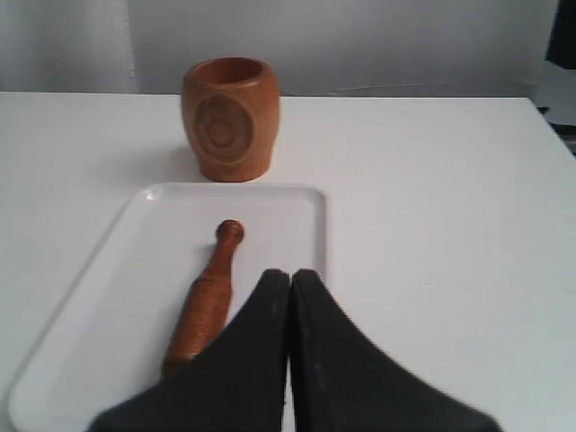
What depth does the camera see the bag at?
bag not found
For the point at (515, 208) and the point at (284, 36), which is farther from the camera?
the point at (284, 36)
